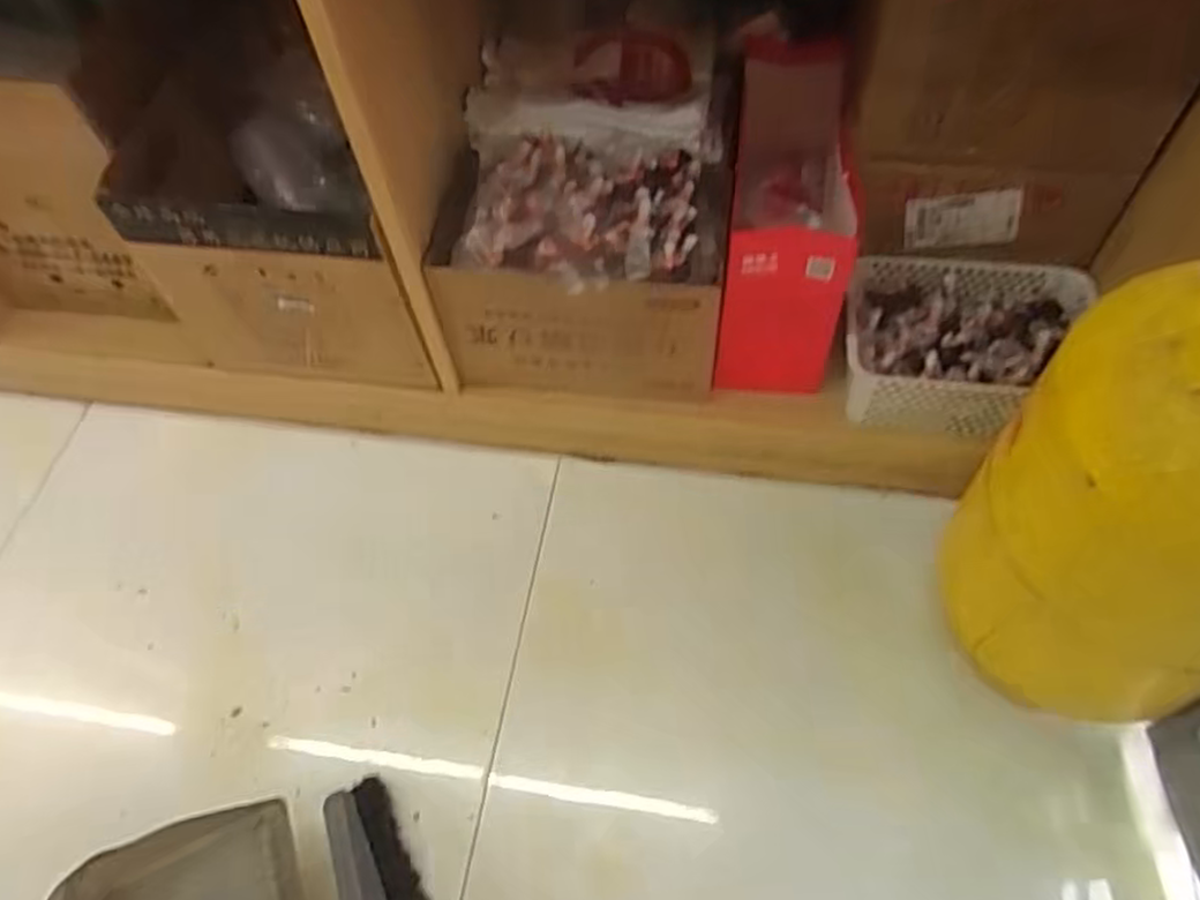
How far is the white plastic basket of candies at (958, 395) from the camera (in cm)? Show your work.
Opposite edges: (847, 296), (1098, 296)
Real span: about 31.6 cm
Span in the image = 1098 - 847 = 251 px
Focal length: about 800 px
Distance = focal length * real span / span in the image = 800 * 31.6 / 251 = 100.7 cm
